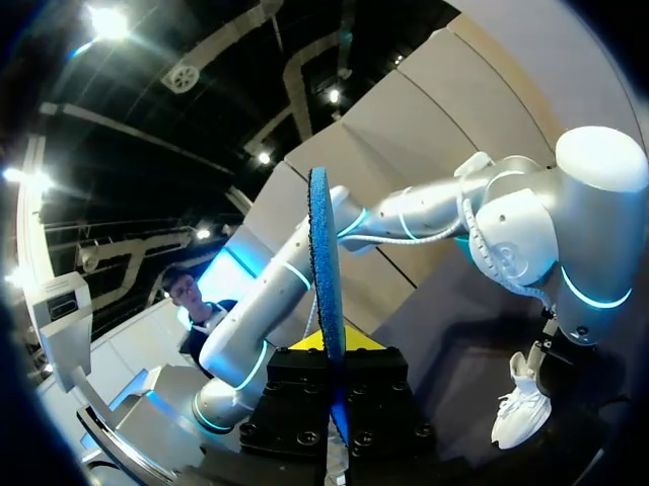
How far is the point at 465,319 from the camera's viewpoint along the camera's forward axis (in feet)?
1.93

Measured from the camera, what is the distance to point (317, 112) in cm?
482.0

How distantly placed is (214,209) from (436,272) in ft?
20.54

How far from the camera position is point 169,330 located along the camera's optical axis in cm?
226.8

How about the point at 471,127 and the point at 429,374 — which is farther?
the point at 471,127

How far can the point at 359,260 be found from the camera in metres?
1.79

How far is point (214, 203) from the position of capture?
5.30 metres

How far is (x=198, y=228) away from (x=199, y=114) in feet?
11.50

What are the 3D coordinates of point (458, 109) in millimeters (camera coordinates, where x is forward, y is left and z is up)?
(1473, -1143, 1328)

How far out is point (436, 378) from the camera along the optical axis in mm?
503

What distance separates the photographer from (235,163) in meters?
4.88

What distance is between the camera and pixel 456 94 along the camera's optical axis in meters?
1.39

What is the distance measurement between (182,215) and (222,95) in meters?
3.34

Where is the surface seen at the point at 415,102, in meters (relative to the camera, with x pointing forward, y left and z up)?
(1.578, -0.723, 1.385)

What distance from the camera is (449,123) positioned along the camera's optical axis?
158.5cm

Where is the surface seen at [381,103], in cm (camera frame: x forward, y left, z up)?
(164.8, -40.6, 137.2)

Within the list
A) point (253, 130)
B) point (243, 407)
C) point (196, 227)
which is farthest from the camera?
point (196, 227)

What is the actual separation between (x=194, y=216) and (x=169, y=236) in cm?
109.4

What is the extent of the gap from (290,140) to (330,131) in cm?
399.1

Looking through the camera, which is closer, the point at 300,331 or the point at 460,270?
the point at 460,270

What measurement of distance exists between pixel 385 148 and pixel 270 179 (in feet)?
3.59

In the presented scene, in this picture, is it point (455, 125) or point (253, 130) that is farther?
point (253, 130)

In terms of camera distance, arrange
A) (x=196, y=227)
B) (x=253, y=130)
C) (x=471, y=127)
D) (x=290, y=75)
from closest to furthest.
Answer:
(x=471, y=127)
(x=290, y=75)
(x=253, y=130)
(x=196, y=227)
